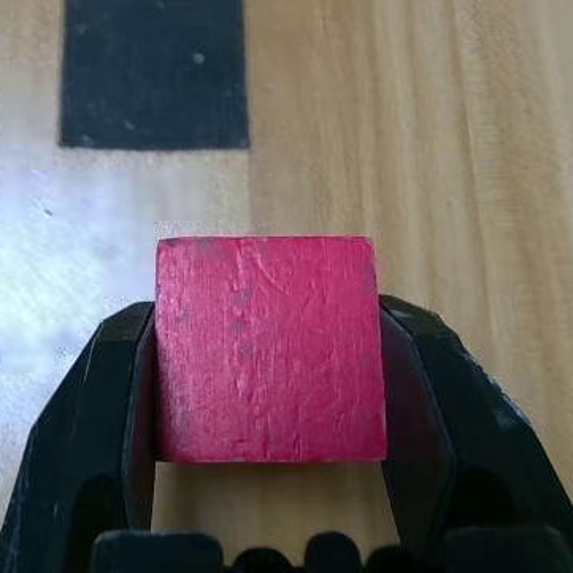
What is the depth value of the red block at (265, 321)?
10.9 cm.

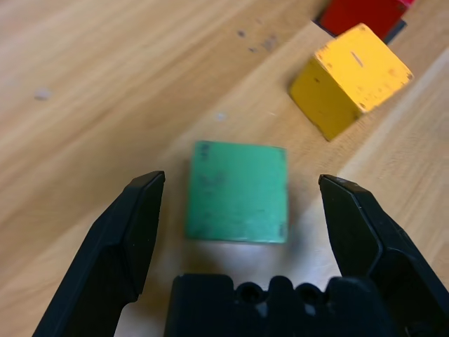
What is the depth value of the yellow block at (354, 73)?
13.4 cm.

